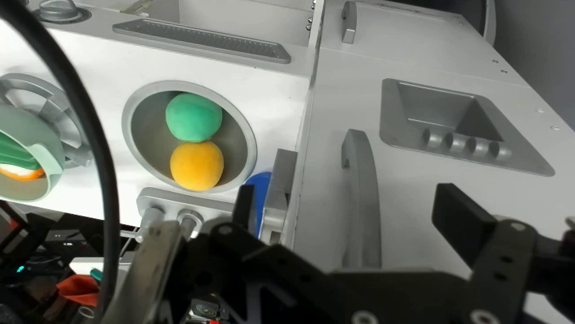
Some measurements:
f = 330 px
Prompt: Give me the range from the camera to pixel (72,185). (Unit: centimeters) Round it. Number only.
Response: 46

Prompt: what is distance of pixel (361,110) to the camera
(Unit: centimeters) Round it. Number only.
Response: 29

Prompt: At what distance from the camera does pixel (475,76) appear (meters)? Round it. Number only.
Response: 0.40

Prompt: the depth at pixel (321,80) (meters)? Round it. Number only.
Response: 0.33

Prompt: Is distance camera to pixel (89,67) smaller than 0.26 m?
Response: no

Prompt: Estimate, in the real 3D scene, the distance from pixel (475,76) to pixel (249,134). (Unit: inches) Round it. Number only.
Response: 11

